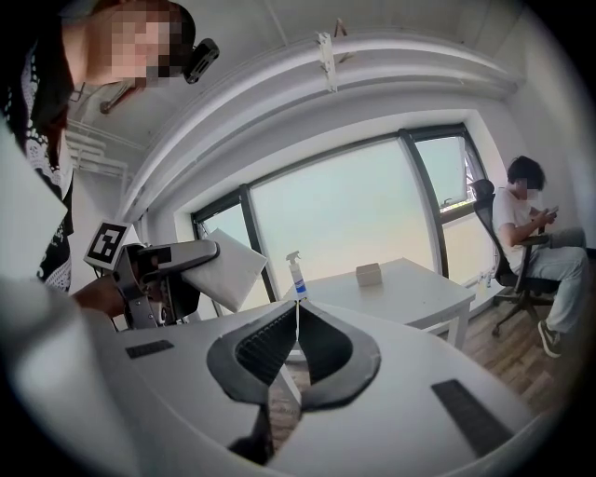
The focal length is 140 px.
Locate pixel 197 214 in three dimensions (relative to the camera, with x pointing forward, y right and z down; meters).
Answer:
(1.585, -1.314, -0.265)

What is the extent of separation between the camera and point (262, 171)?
1232 mm

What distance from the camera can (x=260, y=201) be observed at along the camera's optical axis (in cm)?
141.2

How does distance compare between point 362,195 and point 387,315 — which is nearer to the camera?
point 387,315

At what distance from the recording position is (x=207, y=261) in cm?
16.8

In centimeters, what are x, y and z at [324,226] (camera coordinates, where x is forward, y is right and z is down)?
(125.7, 22.9, -7.5)

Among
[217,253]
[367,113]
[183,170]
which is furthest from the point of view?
[183,170]

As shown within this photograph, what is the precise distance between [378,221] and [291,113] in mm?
1140

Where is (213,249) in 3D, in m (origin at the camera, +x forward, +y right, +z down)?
(0.173, -0.116, 0.019)

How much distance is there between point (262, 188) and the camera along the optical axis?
1402 mm

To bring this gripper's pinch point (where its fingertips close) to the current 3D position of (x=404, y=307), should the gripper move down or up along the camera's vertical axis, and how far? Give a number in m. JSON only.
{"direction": "down", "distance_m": 0.180}

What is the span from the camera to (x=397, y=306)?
0.381m

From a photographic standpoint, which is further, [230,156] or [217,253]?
[230,156]

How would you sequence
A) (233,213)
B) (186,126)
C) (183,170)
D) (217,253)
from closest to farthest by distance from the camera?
(217,253), (186,126), (183,170), (233,213)

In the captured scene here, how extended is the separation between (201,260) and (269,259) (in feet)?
4.137

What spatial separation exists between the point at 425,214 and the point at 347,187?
0.752 m

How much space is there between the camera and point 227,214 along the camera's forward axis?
1.511 meters

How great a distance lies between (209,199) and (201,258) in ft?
5.247

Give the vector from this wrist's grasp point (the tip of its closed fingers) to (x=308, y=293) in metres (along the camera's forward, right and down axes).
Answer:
(0.618, 0.058, 0.265)

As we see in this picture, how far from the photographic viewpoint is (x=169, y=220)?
4.503 ft

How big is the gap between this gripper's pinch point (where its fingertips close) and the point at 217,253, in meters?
0.131

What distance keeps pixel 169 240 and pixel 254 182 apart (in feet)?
4.226

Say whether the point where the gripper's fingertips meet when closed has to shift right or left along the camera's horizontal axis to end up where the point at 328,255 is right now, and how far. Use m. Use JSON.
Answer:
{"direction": "right", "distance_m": 0.271}

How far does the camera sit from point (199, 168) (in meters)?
1.156

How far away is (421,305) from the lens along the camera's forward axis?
330 millimetres

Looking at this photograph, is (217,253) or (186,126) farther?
(186,126)

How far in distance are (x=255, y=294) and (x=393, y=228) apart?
151.4 cm
